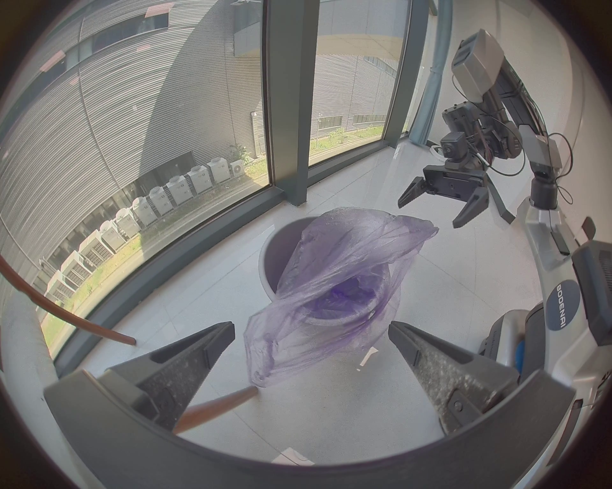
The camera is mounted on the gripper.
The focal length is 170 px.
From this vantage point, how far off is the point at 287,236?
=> 33.9 centimeters
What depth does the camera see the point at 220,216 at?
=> 59.6 centimeters
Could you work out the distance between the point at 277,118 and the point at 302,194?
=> 31.3 centimeters
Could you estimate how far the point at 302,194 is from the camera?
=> 69.0 centimeters
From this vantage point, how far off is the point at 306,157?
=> 57.3 centimeters
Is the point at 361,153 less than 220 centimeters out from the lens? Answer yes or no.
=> yes
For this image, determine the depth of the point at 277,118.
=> 48.1 centimeters
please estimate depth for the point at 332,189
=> 82.0 centimeters
